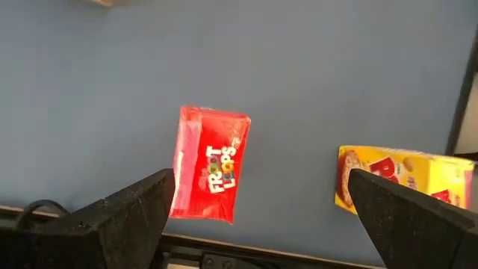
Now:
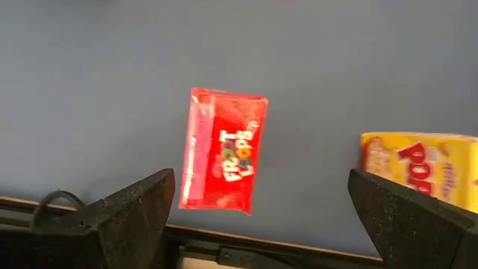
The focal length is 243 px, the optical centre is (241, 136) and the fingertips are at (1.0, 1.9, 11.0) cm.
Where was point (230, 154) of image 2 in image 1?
[215, 168]
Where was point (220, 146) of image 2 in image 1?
[207, 161]
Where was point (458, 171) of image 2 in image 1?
[419, 185]
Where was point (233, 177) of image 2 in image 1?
[217, 189]
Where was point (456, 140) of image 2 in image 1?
[417, 156]
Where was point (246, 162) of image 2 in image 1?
[230, 175]
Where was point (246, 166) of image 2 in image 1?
[229, 179]
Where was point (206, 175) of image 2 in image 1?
[192, 187]
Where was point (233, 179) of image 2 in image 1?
[217, 191]
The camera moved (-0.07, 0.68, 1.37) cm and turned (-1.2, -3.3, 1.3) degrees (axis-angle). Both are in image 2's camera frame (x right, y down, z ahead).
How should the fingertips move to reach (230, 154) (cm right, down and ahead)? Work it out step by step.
Match in image 1: (215, 168)
Lens distortion: small
Corrected for the turn = (215, 168) rotated by (1.2, 3.3, -1.3) degrees = (230, 163)
Disparity in y = 163 - 154 = 9 px, too small to triangulate
Depth by eye ≈ 13.9 cm
Right of the camera = (x - centre x) * depth / focal length = (230 - 241) * 13.9 / 243 = -0.6 cm
Down from the camera = (y - centre y) * depth / focal length = (154 - 136) * 13.9 / 243 = 1.0 cm
From the fingertips = (right, down, depth) - fingertips = (-0.6, 1.0, 13.9) - (1.0, 1.9, 11.0) = (-1.6, -0.9, 2.9) cm
Between the fingers? no
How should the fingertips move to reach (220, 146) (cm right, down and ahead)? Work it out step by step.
Match in image 1: (207, 161)
Lens distortion: small
Corrected for the turn = (207, 161) rotated by (1.2, 3.3, -1.3) degrees = (222, 156)
Disparity in y = 156 - 146 = 10 px
Pixels from centre = 156 - 136 = 20 px
Depth = (focal length * move down - pixels from centre * move ahead) / disparity = (243 * 0.68 - 20 * 1.37) / 10 = (165.24 - 27.4) / 10 = 137.84 / 10 = 13.8 cm
Right of the camera = (x - centre x) * depth / focal length = (220 - 241) * 13.8 / 243 = -1.2 cm
Down from the camera = (y - centre y) * depth / focal length = (146 - 136) * 13.8 / 243 = 0.6 cm
From the fingertips = (right, down, depth) - fingertips = (-1.2, 0.6, 13.8) - (1.0, 1.9, 11.0) = (-2.2, -1.3, 2.8) cm
Between the fingers? no
